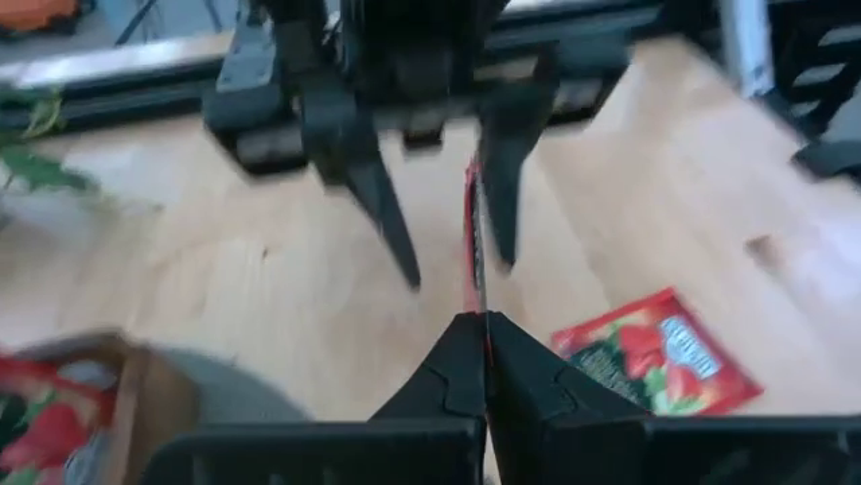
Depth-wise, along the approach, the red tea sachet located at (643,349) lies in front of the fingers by 0.091 m.
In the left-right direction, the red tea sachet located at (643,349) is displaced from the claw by 0.095 m to the right.
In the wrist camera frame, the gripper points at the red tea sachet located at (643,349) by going down.
